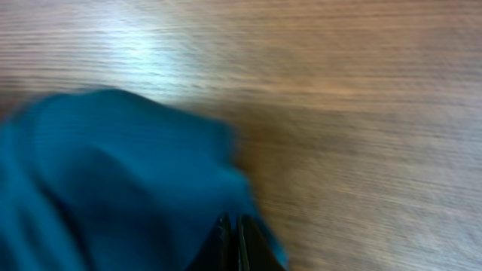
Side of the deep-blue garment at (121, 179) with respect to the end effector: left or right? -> left
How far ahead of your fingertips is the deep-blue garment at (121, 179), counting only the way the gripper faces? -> 52 mm
